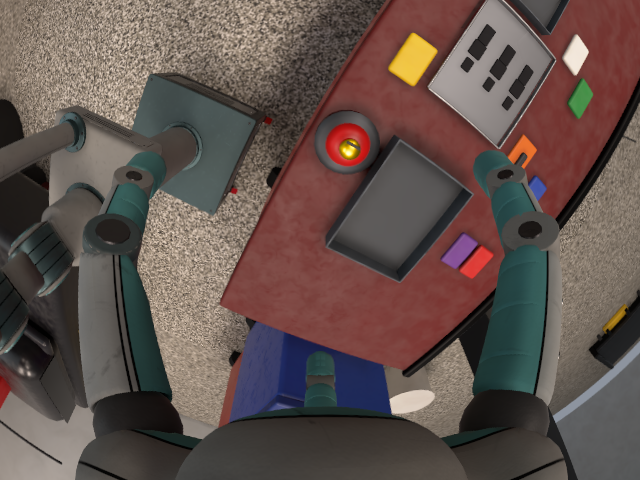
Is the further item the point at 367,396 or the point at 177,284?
the point at 177,284

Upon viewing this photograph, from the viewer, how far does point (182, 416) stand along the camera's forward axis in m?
2.99

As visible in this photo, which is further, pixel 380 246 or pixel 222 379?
pixel 222 379

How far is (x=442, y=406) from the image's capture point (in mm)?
2839

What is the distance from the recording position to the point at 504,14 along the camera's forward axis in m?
0.36

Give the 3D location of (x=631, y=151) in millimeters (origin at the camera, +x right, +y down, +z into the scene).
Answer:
(2394, -680, 1226)

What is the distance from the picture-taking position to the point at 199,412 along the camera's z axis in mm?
2912

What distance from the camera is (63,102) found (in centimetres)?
112.1

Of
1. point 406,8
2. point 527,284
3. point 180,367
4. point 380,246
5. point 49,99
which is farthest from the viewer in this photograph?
point 180,367

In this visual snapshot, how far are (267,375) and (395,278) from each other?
70.8cm

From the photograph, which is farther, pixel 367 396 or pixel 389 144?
pixel 367 396

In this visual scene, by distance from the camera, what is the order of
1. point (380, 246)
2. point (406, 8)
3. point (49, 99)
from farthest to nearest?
point (49, 99) > point (380, 246) > point (406, 8)

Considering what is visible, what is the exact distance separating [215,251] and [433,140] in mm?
1457

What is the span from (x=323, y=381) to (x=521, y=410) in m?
0.16

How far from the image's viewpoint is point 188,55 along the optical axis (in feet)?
3.58

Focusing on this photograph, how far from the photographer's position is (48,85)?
1.04m

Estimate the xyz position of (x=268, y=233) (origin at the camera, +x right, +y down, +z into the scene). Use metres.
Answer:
(-0.112, -0.014, 0.626)

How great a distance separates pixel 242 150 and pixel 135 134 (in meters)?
0.60

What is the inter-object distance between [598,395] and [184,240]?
8.15 m

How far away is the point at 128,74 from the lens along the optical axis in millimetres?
1104

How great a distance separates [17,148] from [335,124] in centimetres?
56.8

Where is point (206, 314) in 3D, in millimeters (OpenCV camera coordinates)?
(-825, 541, 1958)

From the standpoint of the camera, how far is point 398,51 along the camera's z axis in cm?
42.5
